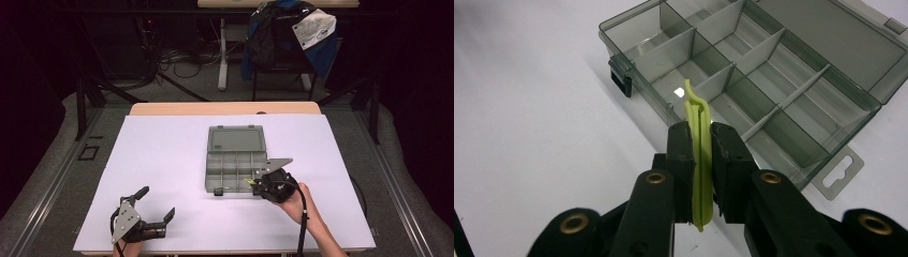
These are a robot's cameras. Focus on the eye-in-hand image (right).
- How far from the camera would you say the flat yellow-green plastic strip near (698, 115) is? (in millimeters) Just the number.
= 87
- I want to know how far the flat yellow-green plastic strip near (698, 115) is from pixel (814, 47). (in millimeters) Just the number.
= 224
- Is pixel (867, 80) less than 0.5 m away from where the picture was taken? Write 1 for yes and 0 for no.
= 1
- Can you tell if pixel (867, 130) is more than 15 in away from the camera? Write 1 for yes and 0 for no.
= 0
